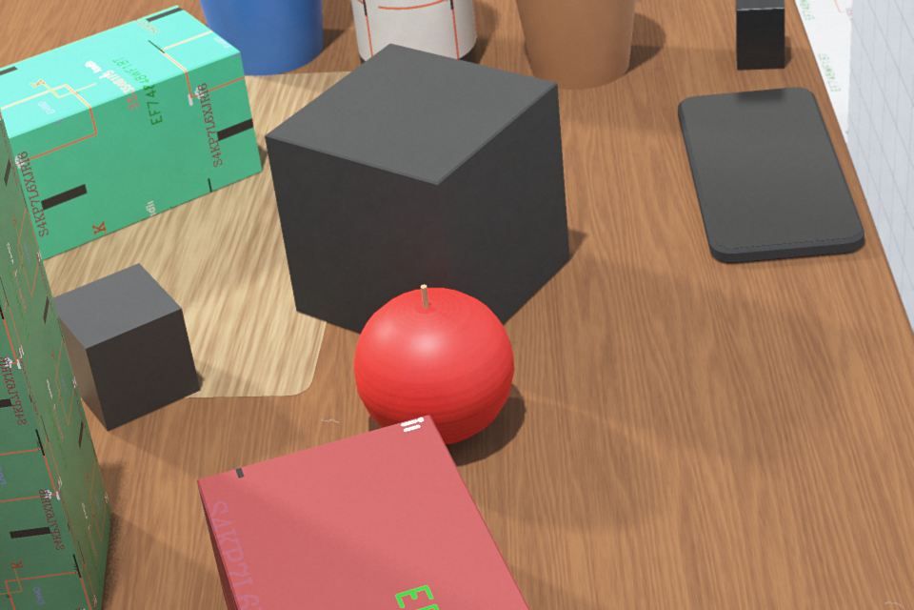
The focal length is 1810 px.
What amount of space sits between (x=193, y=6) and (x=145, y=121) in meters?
0.247

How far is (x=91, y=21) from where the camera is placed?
112.7 centimetres

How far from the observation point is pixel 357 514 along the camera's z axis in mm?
637

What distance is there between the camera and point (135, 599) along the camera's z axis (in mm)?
702

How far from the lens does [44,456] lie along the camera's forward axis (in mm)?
639

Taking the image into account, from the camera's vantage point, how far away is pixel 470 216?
77.6 cm

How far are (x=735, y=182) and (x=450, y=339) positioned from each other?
9.00 inches

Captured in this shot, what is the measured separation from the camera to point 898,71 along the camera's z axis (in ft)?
5.695

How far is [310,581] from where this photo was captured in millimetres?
612

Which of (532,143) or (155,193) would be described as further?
(155,193)

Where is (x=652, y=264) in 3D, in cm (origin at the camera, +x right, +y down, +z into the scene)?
(9.3, -1.9, 85.4)

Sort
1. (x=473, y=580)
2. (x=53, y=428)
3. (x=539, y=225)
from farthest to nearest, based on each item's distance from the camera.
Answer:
(x=539, y=225) > (x=53, y=428) > (x=473, y=580)

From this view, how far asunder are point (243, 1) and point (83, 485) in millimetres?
398

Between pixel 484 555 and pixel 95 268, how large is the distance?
13.98 inches

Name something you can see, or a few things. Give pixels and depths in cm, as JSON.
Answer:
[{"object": "phone", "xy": [767, 176], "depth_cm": 89.1}]

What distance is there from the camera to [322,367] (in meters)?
0.813

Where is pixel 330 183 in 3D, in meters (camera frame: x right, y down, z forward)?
(-0.055, -0.053, 0.785)

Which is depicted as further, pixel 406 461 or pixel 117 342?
pixel 117 342
